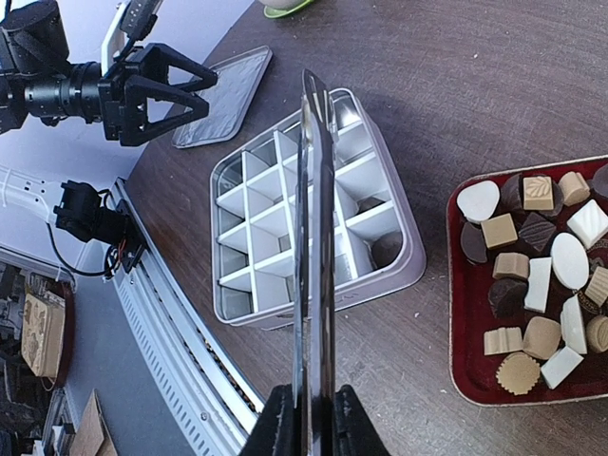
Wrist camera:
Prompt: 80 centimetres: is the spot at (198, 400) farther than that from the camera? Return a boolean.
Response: false

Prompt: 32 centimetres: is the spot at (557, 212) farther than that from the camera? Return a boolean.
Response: false

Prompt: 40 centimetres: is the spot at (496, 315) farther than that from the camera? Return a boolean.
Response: false

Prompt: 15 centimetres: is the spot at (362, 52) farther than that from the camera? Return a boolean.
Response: true

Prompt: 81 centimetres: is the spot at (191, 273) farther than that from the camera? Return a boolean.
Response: false

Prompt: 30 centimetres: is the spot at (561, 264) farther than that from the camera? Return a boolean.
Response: false

